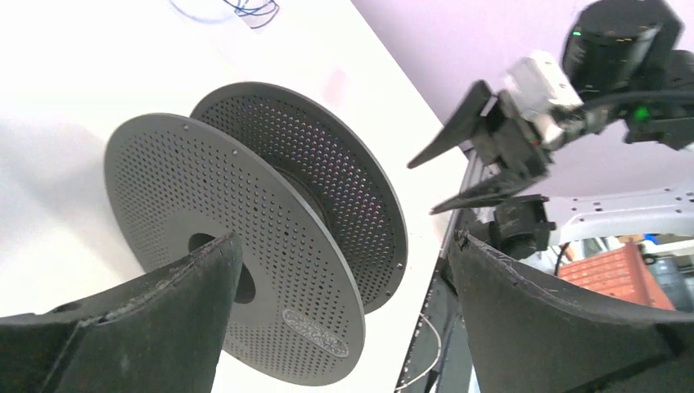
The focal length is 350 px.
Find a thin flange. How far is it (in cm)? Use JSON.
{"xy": [196, 190], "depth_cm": 18.6}
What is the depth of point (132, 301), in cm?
7.8
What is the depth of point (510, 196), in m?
0.348
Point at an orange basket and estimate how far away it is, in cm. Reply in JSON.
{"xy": [613, 273], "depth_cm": 74.8}
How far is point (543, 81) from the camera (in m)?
0.250
